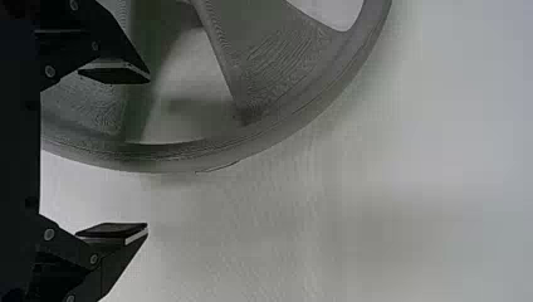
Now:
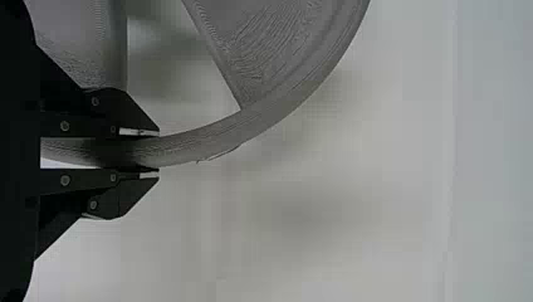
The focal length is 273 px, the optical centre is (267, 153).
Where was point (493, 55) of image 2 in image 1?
out of view
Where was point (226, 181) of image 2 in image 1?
[326, 186]
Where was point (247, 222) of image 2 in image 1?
[357, 239]
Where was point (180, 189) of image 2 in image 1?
[269, 199]
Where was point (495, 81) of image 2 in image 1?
out of view
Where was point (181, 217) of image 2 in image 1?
[273, 235]
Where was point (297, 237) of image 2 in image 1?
[429, 259]
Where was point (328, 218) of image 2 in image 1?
[471, 231]
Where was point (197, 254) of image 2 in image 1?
[297, 284]
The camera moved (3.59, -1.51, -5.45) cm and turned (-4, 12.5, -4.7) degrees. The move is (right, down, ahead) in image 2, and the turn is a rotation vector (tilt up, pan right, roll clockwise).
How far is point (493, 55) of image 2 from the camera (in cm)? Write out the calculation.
Same point in image 1: out of view, so can't triangulate
Depth ≈ 35.1 cm
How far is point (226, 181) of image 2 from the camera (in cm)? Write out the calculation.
Same point in image 1: (326, 186)
Lens distortion: small
Without the rotation = (326, 186) rotated by (4, -12.5, 4.7) degrees = (263, 168)
Disparity in x = 263 − 226 = 37 px
Pixels from centre = 263 − 267 = -4 px
Depth = (focal length × move right − pixels from centre × move ahead) / disparity = (273 × 3.59 − (-4) × (-5.45)) / 37 = (980.07 − 21.8) / 37 = 958.27 / 37 = 25.9 cm
